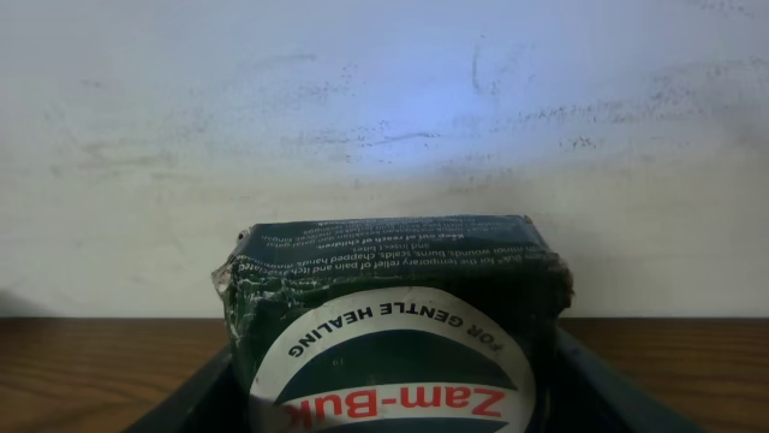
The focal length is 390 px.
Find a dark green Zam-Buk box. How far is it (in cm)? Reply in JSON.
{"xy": [391, 312], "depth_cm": 6.4}
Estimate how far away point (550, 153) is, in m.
0.167
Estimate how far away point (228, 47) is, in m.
0.162
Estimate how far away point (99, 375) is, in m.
0.278
